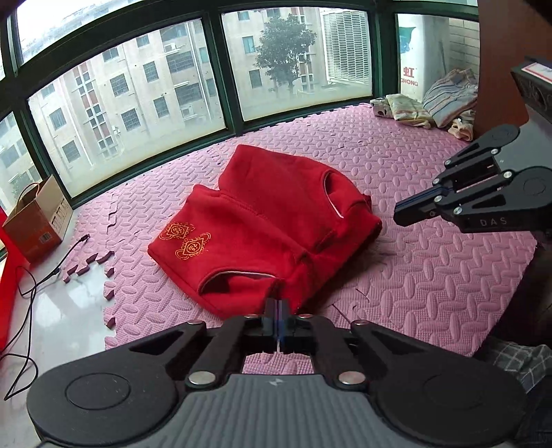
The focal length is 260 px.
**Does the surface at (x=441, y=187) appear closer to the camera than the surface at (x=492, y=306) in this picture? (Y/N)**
Y

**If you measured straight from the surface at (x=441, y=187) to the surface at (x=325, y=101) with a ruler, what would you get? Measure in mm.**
~801 millimeters

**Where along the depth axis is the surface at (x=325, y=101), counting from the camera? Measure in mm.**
~829 millimeters

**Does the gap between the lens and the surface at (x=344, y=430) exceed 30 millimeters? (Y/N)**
Y

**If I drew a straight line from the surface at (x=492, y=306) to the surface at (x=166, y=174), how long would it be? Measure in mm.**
~692 millimeters

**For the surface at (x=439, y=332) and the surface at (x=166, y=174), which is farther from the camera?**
the surface at (x=166, y=174)

